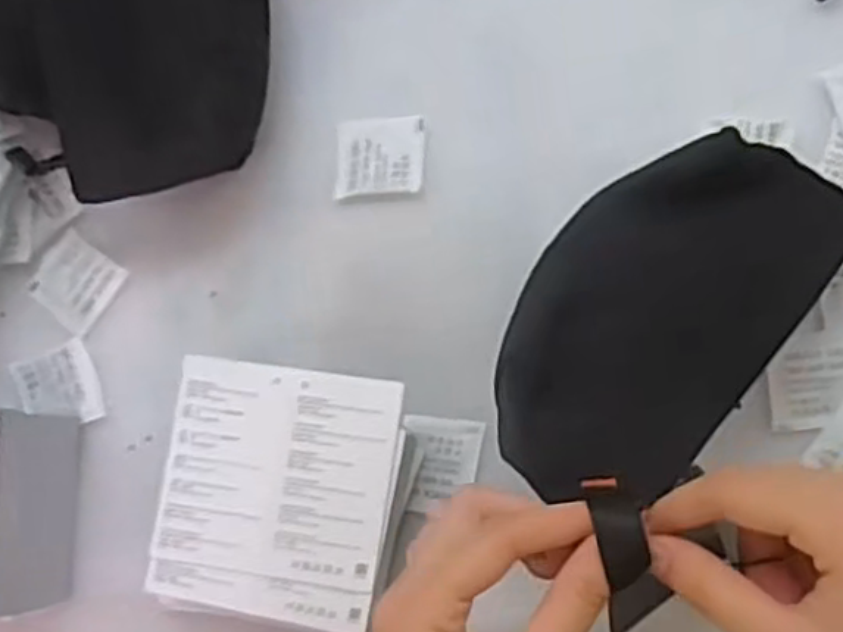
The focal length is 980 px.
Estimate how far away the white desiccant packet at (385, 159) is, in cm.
45.6
